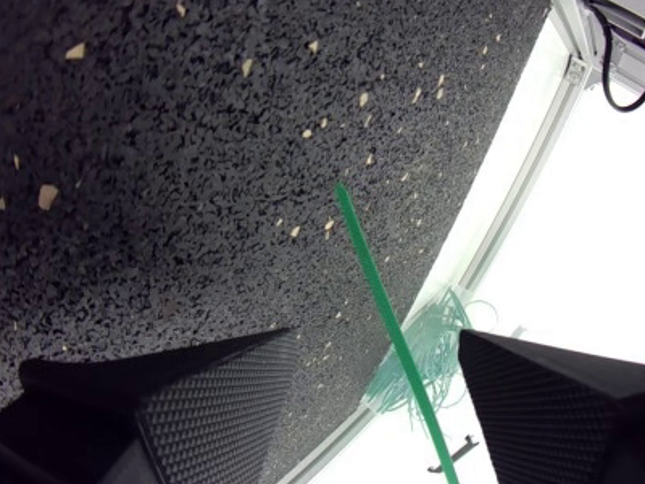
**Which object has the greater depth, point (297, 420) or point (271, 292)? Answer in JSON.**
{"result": "point (297, 420)"}

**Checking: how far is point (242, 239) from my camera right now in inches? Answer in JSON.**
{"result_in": 4.9}

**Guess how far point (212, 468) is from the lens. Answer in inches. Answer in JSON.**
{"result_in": 2.6}

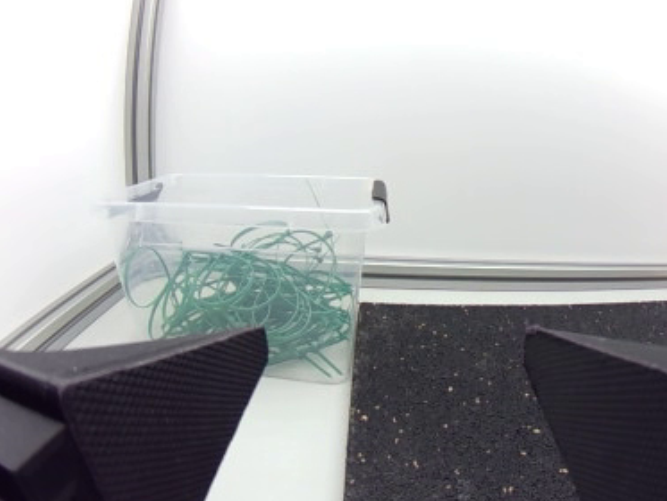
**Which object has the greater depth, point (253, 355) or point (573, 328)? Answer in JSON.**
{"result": "point (573, 328)"}

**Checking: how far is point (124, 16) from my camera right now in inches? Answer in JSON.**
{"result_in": 19.1}

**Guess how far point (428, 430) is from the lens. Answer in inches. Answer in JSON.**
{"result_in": 11.8}

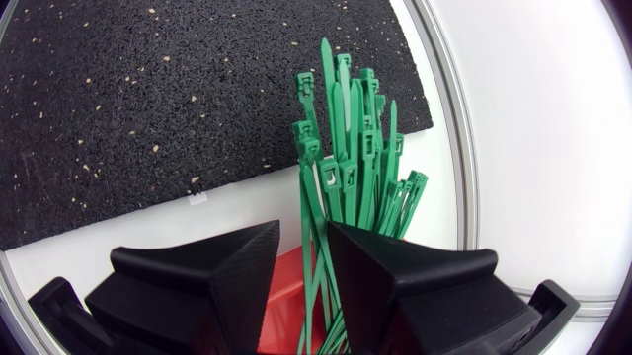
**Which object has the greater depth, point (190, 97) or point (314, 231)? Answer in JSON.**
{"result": "point (190, 97)"}

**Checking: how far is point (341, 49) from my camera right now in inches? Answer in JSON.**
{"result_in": 8.5}

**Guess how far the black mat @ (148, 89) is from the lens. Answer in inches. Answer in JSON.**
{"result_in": 5.2}

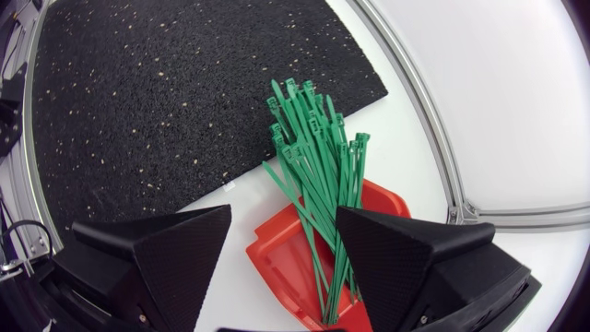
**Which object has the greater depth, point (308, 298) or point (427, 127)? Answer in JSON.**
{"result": "point (427, 127)"}

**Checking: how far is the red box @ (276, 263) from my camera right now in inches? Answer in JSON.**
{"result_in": 9.8}

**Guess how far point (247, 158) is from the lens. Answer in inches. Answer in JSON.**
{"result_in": 9.7}

